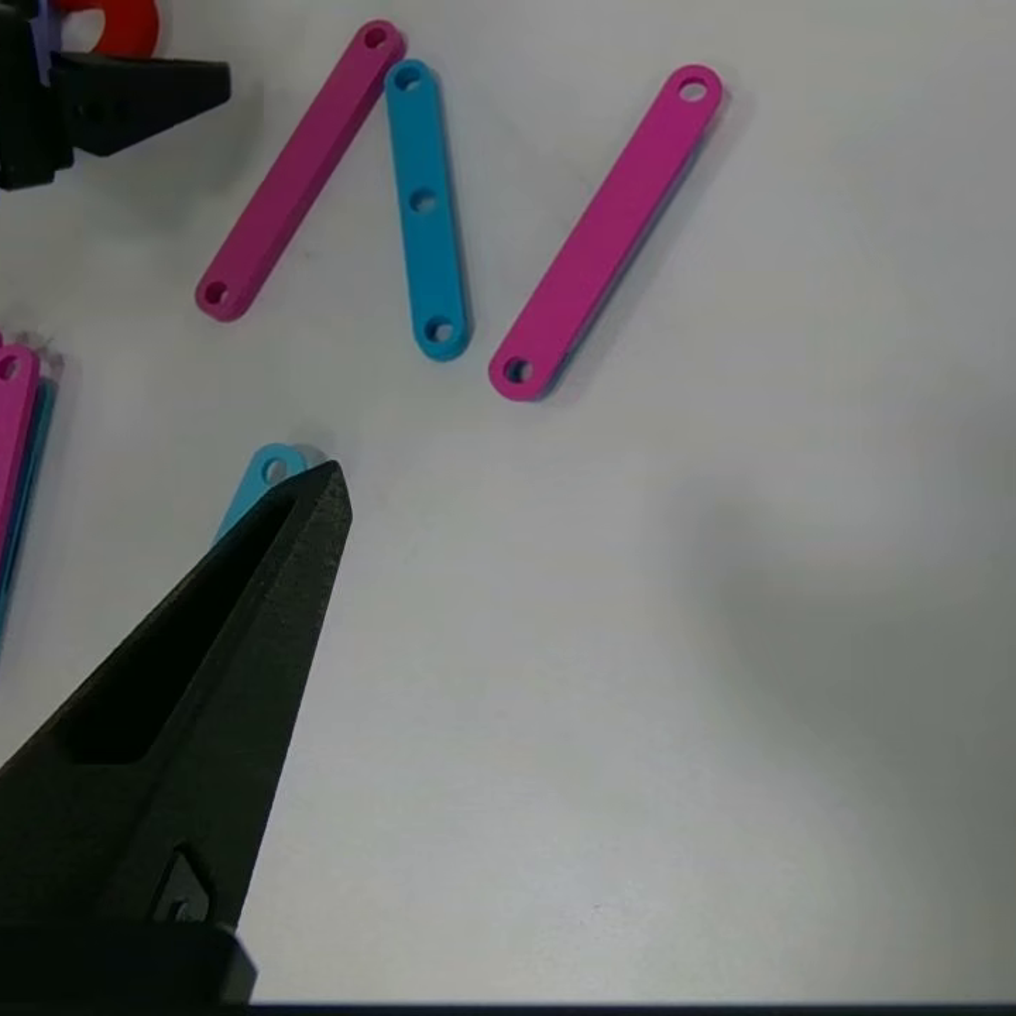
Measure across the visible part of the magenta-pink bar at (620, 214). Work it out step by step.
Real size: about 13.1 cm
Edge pixels: (505, 397), (711, 71)
Apparent size = sqrt((711 - 505)^2 + (397 - 71)^2) = 386 px
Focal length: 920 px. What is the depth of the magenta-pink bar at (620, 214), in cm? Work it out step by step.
Distance from the camera = focal length * real size / apparent size = 920 * 13.1 / 386 = 31.2 cm
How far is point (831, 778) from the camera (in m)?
0.260
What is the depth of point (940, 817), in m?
0.253
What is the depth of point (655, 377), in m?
0.298
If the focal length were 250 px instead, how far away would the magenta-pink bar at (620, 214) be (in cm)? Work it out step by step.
Distance from the camera = focal length * real size / apparent size = 250 * 13.1 / 386 = 8.5 cm
